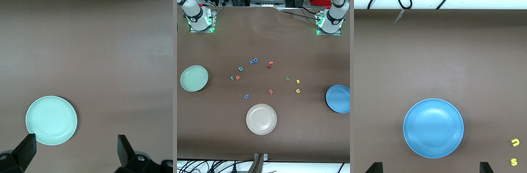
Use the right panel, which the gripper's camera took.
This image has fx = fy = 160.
The gripper tips — how far from the blue plate at (433,128)? A rough figure will do. Answer: roughly 0.39 m
